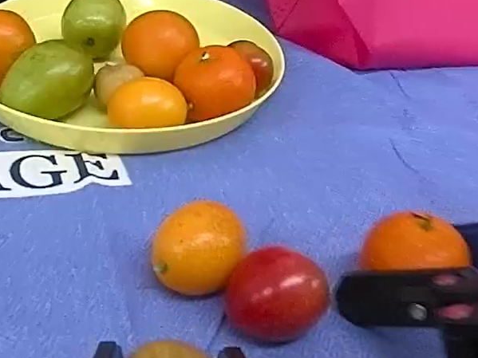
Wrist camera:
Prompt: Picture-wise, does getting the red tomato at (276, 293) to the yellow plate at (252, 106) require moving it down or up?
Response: up

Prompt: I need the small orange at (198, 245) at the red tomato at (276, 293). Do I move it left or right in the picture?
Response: right

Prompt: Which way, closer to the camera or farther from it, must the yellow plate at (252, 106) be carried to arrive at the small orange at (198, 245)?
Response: closer

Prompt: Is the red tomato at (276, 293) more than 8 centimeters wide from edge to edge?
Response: no

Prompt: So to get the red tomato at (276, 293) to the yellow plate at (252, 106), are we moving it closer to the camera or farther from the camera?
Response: farther

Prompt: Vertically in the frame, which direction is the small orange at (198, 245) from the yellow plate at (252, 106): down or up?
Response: down

